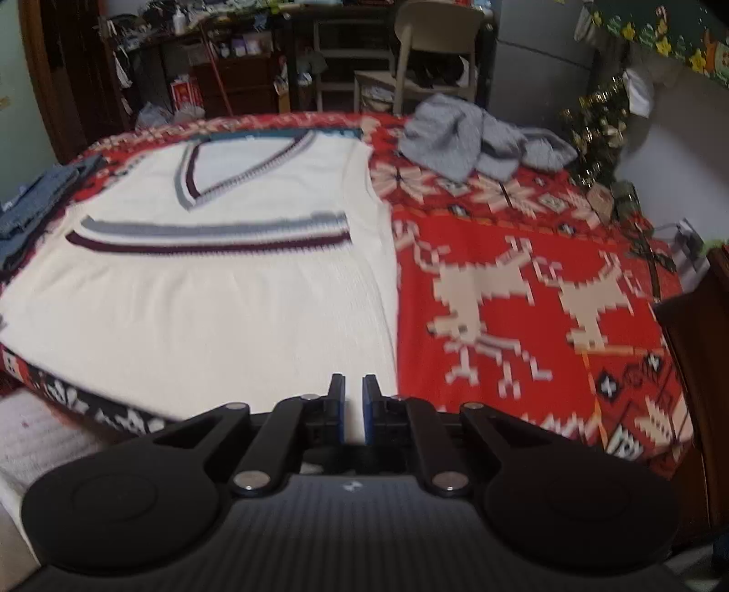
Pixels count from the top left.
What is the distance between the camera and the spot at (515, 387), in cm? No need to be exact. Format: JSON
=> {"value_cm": 20}
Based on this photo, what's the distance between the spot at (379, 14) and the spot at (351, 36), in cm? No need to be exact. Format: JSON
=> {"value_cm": 33}
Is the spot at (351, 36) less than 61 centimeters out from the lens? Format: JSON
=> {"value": false}
